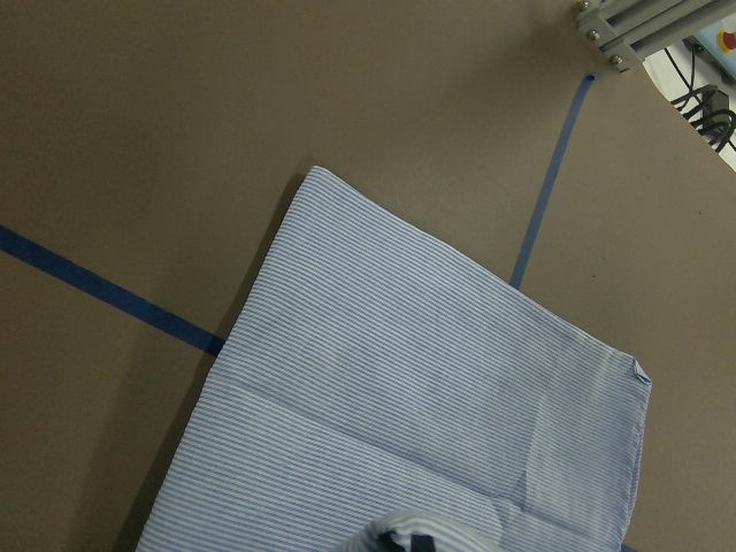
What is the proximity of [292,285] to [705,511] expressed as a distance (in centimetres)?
43.9

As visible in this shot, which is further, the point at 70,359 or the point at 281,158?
the point at 281,158

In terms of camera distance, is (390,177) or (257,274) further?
(390,177)

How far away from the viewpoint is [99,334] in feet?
0.857

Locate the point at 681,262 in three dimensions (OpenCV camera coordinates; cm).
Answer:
(29.3, -1.5, 50.0)

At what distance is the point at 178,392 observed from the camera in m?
0.275

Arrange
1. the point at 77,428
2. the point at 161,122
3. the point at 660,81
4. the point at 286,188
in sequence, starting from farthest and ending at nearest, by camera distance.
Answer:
1. the point at 660,81
2. the point at 286,188
3. the point at 161,122
4. the point at 77,428

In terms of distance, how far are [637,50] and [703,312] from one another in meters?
0.250

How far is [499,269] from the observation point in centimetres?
38.8

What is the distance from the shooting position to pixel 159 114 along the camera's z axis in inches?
11.28

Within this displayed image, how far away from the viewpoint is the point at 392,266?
1.111ft

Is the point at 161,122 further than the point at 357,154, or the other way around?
the point at 357,154

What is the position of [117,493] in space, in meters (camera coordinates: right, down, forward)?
(-0.121, 0.103, 0.257)

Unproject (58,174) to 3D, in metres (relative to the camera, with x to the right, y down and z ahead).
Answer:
(-0.151, -0.051, 0.260)

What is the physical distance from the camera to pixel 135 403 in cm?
26.5

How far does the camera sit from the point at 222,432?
280 mm

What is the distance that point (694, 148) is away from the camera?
532mm

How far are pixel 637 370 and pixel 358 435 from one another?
263 mm

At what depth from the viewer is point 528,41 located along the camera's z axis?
432 millimetres

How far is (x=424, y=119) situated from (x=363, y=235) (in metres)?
0.102

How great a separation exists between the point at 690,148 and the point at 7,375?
58.7cm

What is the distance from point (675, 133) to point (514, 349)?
0.306m

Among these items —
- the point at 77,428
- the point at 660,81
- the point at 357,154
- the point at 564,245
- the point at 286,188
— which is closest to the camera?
the point at 77,428
